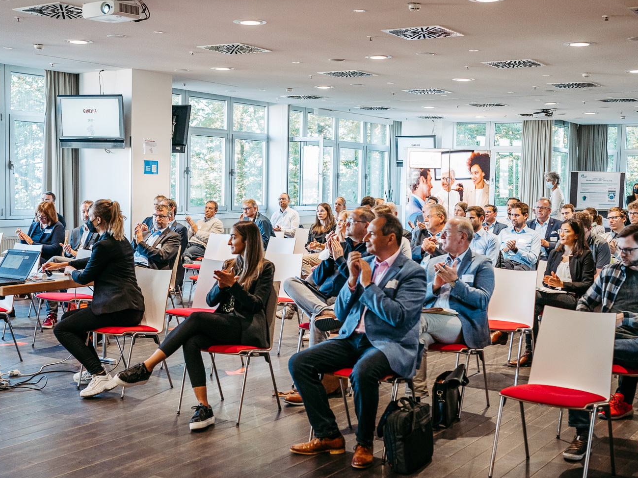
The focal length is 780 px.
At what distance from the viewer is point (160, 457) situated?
4.25 meters

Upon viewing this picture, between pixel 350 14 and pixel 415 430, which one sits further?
pixel 350 14

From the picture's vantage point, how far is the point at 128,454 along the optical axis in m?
4.28

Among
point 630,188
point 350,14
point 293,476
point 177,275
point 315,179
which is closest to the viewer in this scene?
point 293,476

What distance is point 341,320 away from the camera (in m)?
4.67

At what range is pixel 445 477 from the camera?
13.6 feet

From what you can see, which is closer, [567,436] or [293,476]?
[293,476]

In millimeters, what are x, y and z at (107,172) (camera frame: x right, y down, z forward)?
(-3175, -1004, 11528)

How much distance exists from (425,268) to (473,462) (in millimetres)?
1575

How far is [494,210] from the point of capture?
9.65 m

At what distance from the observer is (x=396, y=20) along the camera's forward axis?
7526 millimetres

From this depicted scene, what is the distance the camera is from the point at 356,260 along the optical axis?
426cm

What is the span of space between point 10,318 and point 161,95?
4455mm

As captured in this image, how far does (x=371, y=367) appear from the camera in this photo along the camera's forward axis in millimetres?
4186

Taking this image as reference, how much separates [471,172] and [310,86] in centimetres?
444

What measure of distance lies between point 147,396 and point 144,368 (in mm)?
436

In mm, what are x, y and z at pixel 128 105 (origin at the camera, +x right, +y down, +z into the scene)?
(-2754, -1934, 11126)

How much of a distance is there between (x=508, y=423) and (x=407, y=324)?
4.39ft

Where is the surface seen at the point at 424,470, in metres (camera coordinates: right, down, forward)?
(0.58, 1.27, 4.23)

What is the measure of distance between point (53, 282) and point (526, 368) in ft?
13.2

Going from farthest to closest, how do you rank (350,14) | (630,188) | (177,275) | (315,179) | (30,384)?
(630,188)
(315,179)
(177,275)
(350,14)
(30,384)

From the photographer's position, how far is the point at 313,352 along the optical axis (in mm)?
4388

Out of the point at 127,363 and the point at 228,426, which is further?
the point at 127,363
